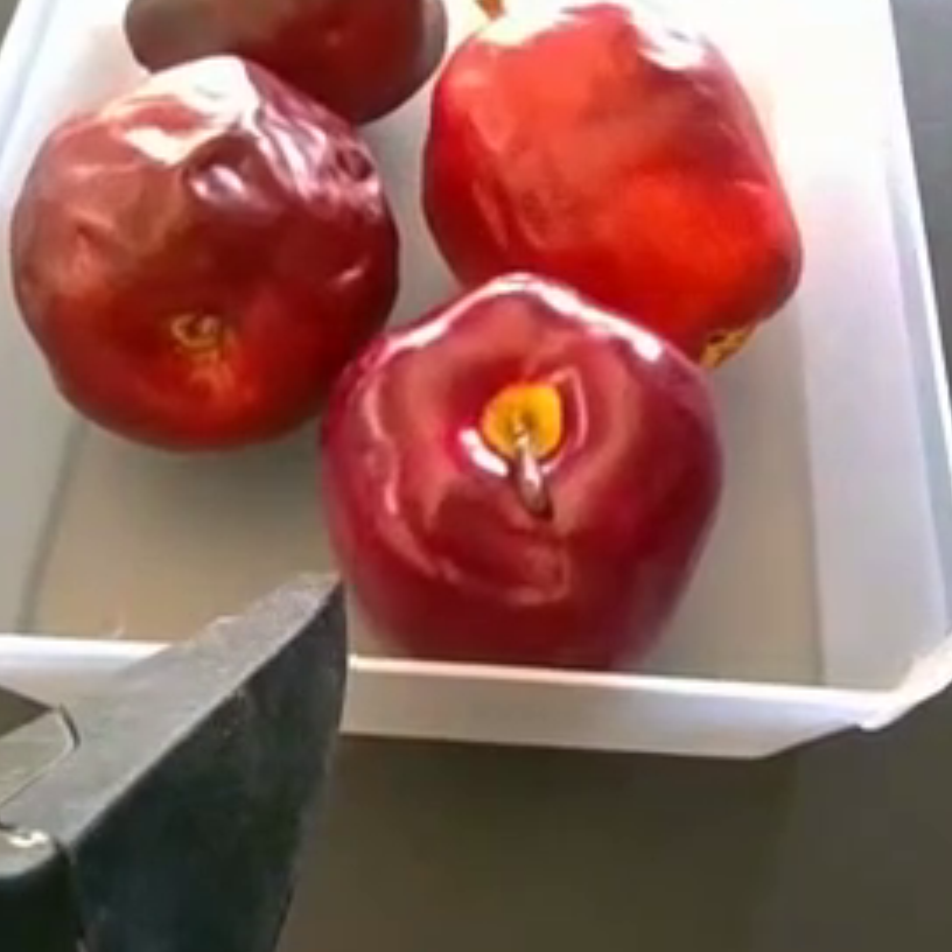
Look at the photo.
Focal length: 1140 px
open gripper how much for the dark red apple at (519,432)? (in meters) 0.065
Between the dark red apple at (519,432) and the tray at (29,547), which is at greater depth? tray
